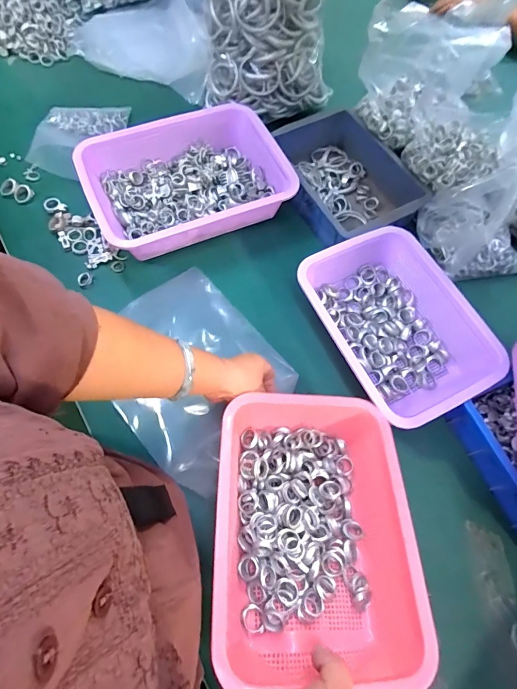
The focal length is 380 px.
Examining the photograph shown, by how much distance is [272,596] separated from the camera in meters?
0.37

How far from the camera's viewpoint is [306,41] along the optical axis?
0.63 m

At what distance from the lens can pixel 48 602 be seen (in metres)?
0.14

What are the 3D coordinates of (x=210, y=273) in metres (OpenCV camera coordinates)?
(-0.076, -0.114, 0.609)

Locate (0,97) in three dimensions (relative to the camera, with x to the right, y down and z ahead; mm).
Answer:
(-483, -463, 718)

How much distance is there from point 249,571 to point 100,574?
0.26 meters

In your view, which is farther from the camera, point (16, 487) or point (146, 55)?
point (146, 55)

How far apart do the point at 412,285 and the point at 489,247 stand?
0.483 feet

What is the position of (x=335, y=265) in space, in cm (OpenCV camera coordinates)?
(11.4, -11.7, 57.0)

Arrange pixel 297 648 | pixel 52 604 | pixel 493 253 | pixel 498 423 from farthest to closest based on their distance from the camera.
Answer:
pixel 493 253, pixel 498 423, pixel 297 648, pixel 52 604

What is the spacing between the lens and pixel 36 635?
0.14 m

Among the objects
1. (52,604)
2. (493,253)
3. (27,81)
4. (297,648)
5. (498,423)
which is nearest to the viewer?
(52,604)

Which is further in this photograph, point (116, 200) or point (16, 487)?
point (116, 200)

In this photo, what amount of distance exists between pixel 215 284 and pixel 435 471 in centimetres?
41.3

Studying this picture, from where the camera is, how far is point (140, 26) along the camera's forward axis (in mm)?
822

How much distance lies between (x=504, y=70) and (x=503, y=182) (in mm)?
433

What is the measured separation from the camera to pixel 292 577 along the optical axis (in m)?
0.38

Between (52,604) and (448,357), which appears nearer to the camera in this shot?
(52,604)

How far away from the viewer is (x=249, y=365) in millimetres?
463

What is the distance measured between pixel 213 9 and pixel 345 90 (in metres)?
0.78

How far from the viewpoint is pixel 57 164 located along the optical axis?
63.0 cm

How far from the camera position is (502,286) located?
63.2 cm

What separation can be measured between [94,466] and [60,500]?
1.61 inches
